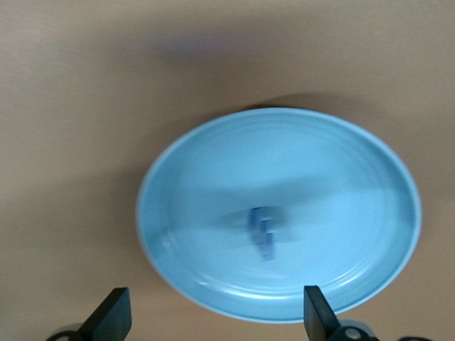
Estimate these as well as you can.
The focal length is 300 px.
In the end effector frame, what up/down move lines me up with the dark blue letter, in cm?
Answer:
up: 1.6
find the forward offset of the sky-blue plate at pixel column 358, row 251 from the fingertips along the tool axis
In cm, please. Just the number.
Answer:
6.6
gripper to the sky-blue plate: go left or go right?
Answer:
right
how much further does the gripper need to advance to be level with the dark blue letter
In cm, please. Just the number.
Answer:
6.7
